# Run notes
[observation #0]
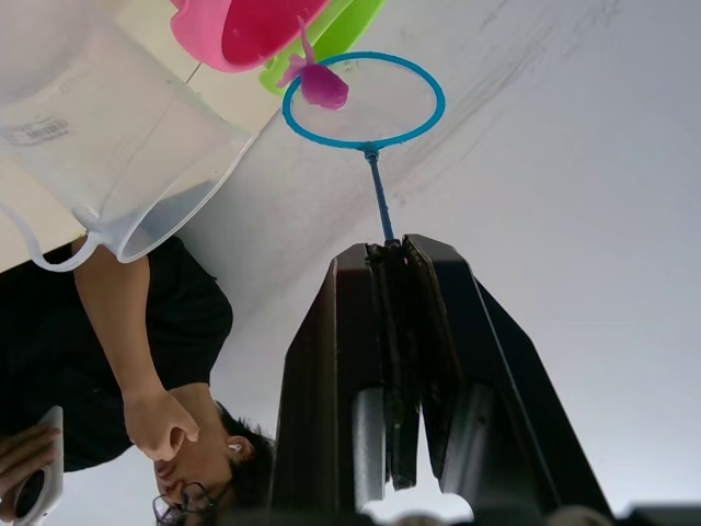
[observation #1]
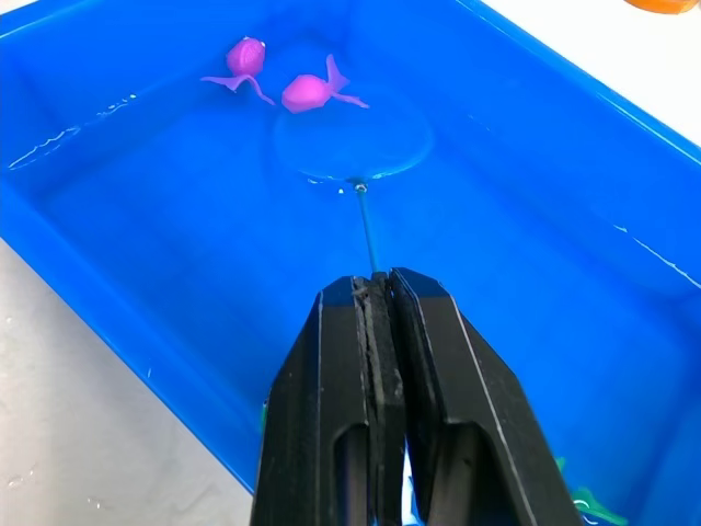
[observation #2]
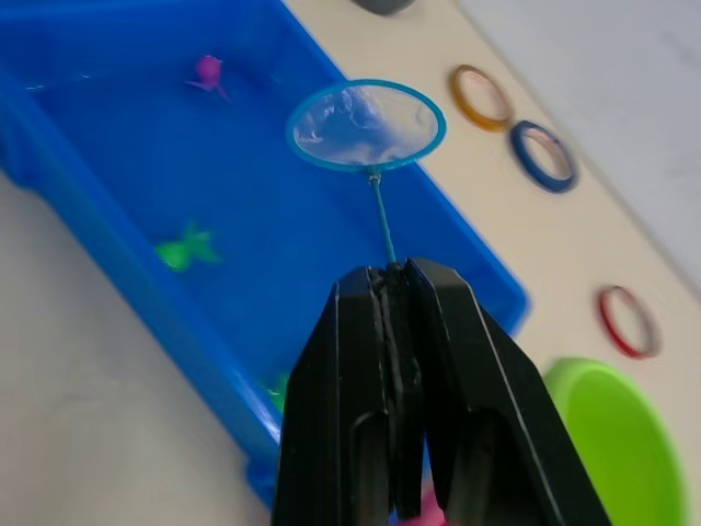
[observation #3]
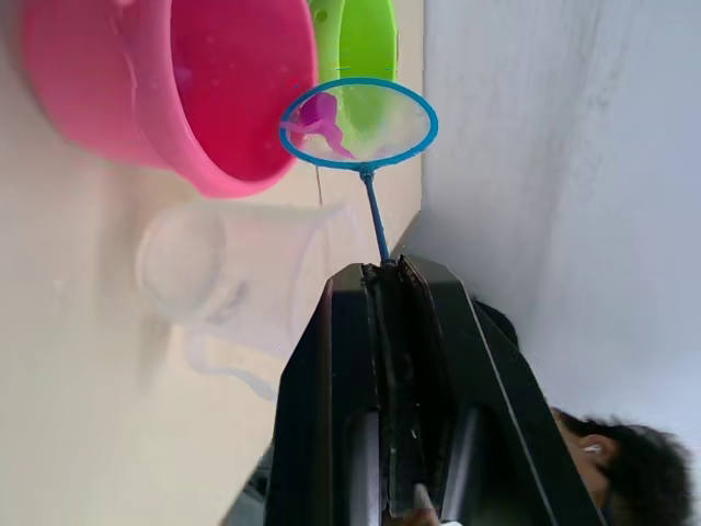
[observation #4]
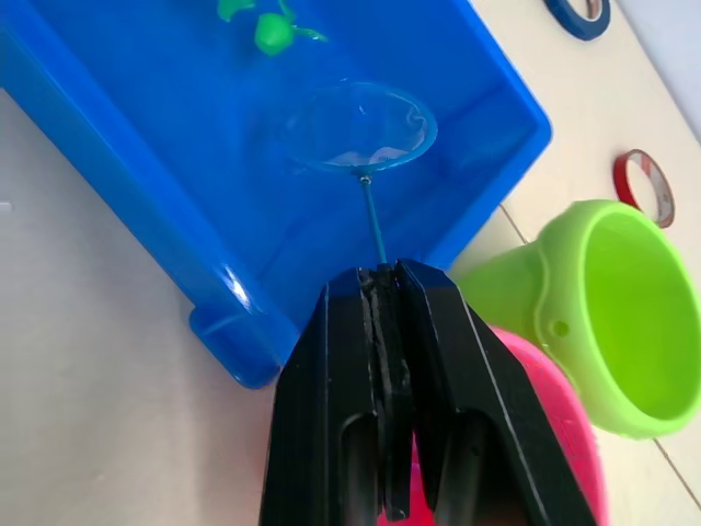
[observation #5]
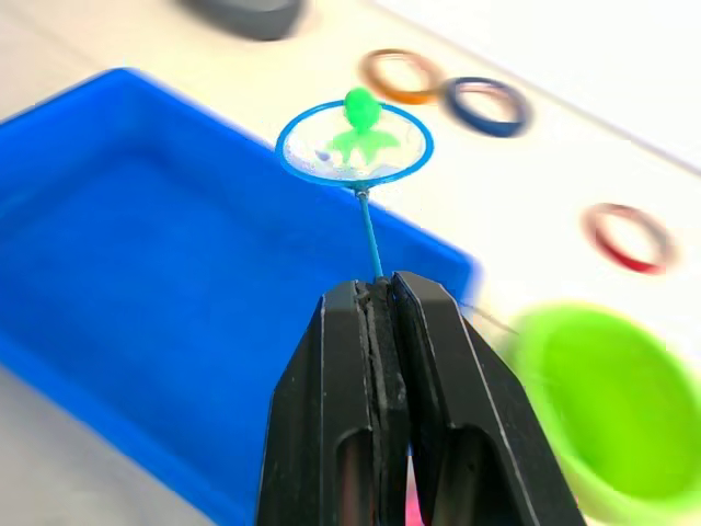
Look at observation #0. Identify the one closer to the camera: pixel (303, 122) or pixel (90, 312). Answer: pixel (303, 122)
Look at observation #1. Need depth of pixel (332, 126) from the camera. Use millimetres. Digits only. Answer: 211
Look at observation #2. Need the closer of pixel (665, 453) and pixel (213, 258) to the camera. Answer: pixel (213, 258)
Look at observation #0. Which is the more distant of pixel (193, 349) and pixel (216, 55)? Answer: pixel (193, 349)
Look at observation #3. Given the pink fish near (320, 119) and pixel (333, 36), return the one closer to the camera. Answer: pink fish near (320, 119)
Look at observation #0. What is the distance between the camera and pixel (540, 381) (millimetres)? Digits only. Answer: 62
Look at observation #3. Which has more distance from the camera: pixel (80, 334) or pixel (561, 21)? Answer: pixel (561, 21)
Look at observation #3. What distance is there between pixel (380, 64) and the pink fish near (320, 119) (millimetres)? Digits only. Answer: 157
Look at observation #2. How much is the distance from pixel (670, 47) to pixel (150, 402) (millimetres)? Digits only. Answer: 639
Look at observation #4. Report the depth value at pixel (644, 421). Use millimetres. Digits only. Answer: 180
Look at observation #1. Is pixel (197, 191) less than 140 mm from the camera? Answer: no
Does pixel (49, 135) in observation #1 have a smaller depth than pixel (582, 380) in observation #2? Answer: yes
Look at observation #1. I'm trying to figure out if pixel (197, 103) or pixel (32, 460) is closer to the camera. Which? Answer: pixel (32, 460)
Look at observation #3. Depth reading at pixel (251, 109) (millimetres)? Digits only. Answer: 233
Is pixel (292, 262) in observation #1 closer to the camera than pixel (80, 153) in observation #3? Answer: yes
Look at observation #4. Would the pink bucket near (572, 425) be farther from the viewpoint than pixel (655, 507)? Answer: no
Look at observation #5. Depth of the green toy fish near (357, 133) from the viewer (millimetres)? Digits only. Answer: 187
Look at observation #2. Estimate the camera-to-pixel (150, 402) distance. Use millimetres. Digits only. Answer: 206
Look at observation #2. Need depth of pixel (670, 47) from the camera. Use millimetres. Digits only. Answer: 498
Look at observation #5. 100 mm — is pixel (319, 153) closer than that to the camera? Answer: no
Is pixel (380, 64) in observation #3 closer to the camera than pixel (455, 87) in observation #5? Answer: yes
